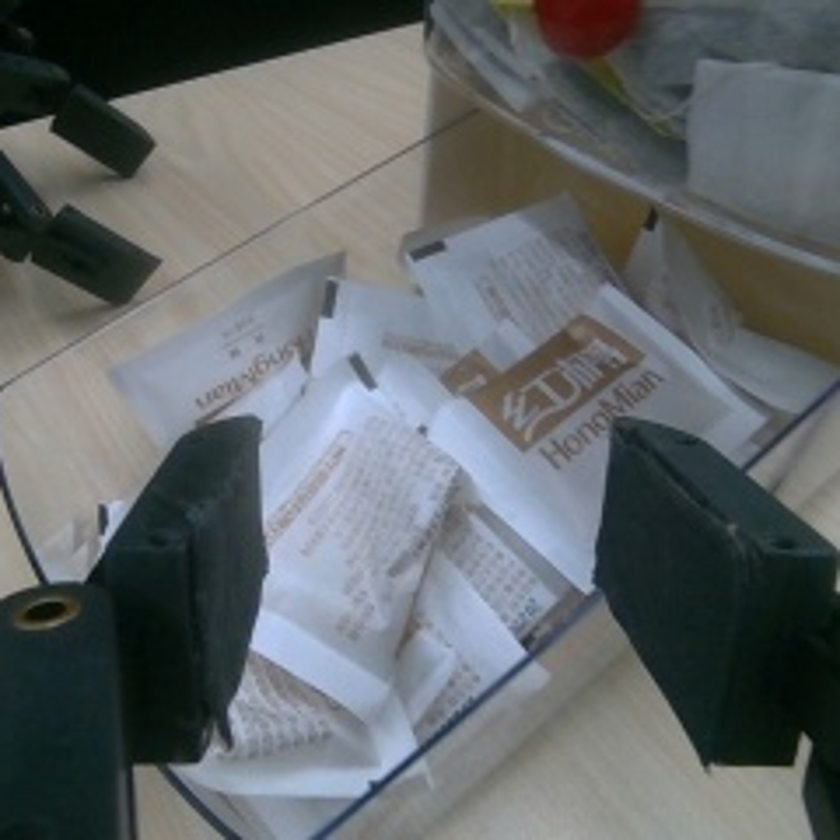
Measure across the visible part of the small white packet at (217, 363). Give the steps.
Physical size ≈ 5.4 cm
Opposite edges: (136, 409), (316, 309)
Size in the image = √((316 - 136)² + (409 - 309)²) = 206 px
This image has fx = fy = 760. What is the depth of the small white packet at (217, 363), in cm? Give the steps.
Depth = focal length · physical size / size in the image = 760 · 5.4 / 206 = 19.9 cm
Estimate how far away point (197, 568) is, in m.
0.072
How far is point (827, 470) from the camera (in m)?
0.200
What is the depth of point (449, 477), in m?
0.151
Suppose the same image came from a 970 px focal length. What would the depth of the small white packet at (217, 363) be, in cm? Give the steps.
Depth = focal length · physical size / size in the image = 970 · 5.4 / 206 = 25.4 cm
